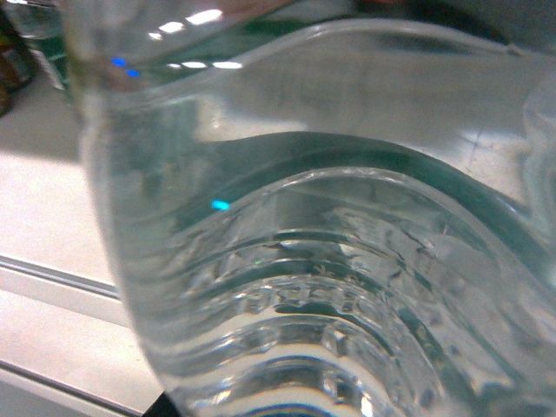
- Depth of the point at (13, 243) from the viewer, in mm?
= 275
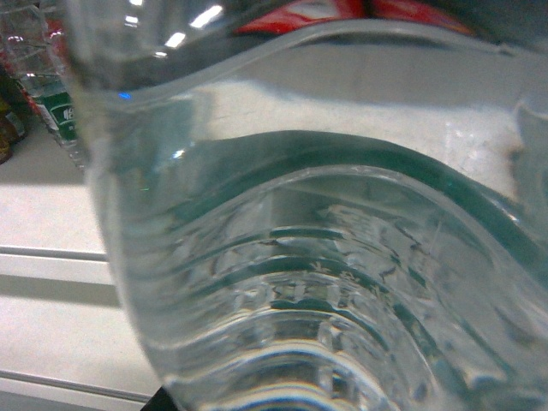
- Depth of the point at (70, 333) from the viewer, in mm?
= 560
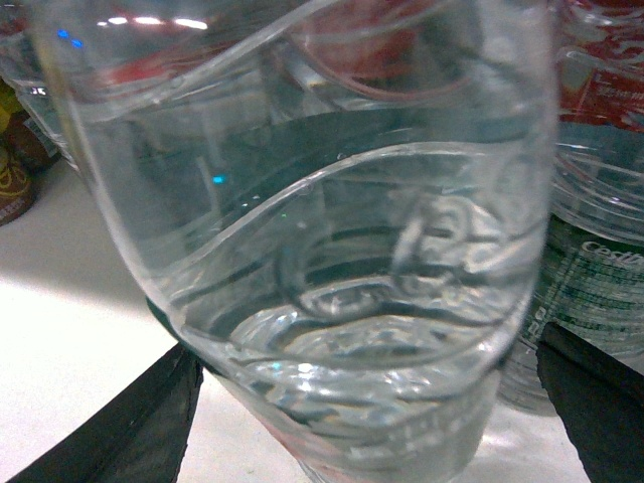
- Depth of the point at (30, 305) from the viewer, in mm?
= 248
